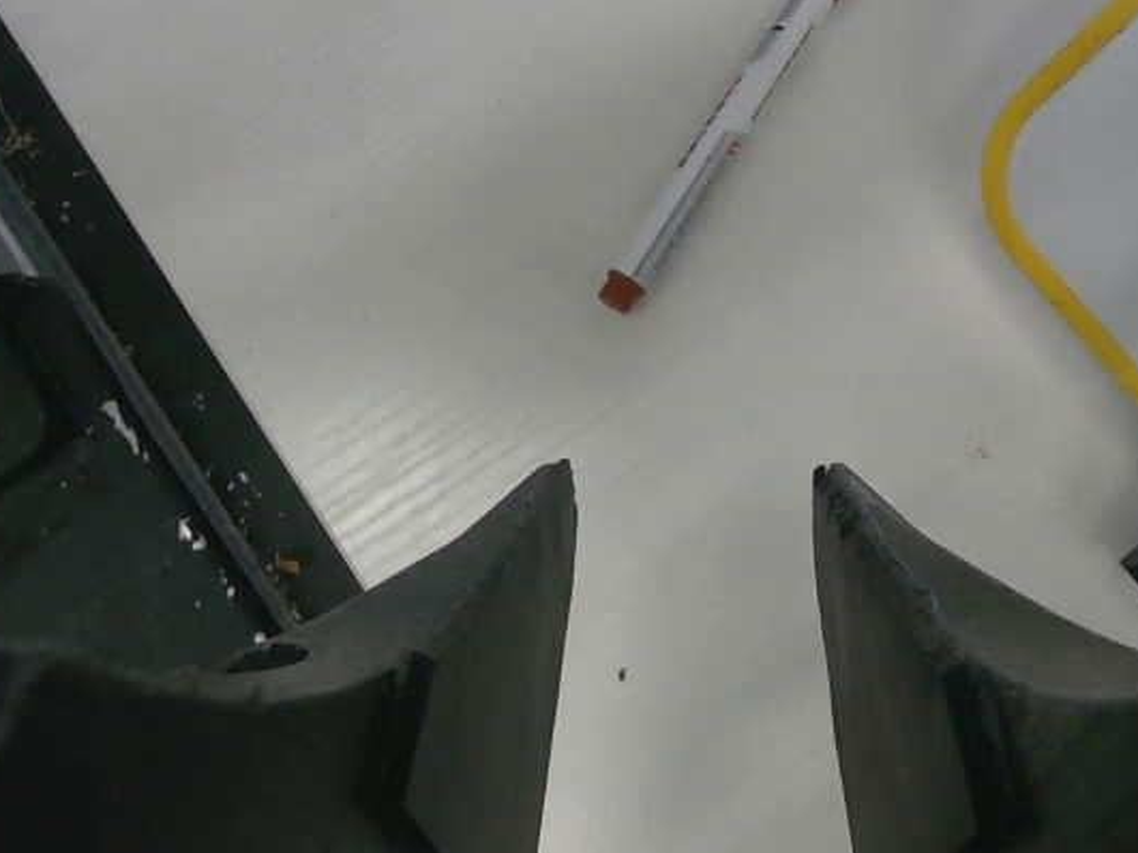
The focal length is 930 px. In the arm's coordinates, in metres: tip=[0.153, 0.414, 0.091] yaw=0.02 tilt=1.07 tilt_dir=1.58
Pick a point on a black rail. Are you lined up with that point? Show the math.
Black rail: pixel (56, 352)
Going straight down, the gripper lands at: (687, 504)
Error right in the image: about -0.155 m
Error up in the image: about 0.037 m
Image right, in the arm's axes = (cos(yaw), sin(yaw)) = (cos(0.02), sin(0.02)) = (1.000, 0.020)
Image up, in the arm's axes = (-sin(yaw), cos(yaw)) = (-0.020, 1.000)
Move = error right * image right + error up * image up = -0.155 * (1.000, 0.020) + 0.037 * (-0.020, 1.000) = (-0.156, 0.034) m
Target = tip + move = (0.153, 0.414) + (-0.156, 0.034) = (-0.003, 0.448) m
Distance to move = sqrt((-0.156)^2 + 0.034^2) = 0.160 m
Lined up (within 0.02 m)? 0.160 >= 0.02, so no
